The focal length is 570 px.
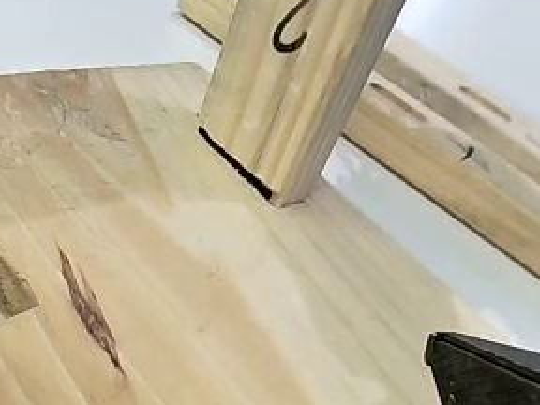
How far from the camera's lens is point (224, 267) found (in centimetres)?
13.6

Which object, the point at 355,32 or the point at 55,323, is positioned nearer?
the point at 55,323

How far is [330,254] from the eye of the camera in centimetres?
16.0

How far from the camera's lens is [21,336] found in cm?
9.8

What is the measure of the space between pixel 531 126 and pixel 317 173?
195mm

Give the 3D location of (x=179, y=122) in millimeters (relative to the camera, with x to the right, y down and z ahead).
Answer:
(-27, -23, 174)

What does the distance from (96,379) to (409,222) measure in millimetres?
170

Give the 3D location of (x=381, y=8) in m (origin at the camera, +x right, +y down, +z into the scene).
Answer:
(0.026, -0.046, 0.152)

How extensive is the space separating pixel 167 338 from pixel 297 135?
2.86 inches

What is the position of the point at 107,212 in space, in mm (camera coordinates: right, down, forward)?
(-38, 2, 132)

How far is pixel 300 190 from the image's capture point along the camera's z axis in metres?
0.171

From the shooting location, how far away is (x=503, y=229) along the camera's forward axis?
251mm

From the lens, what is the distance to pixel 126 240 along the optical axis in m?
0.128

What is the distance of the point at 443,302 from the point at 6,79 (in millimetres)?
134

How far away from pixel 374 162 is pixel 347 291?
125mm

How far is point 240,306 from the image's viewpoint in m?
0.128

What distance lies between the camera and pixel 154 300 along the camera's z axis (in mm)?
118

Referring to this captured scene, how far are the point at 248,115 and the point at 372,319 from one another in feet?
0.219

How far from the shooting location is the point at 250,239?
0.149m
